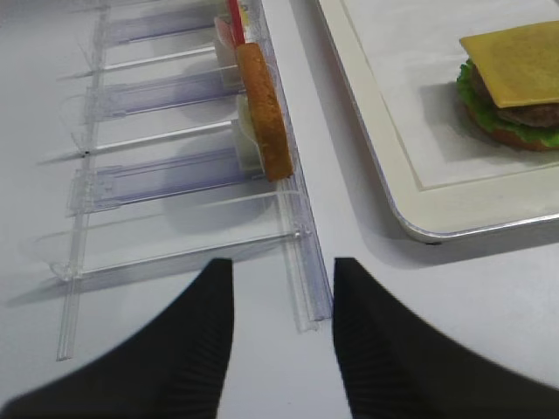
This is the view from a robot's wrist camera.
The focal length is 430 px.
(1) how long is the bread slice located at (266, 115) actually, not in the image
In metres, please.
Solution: 0.095 m
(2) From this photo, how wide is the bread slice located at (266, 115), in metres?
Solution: 0.018 m
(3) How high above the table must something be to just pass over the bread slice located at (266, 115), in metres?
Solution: 0.099 m
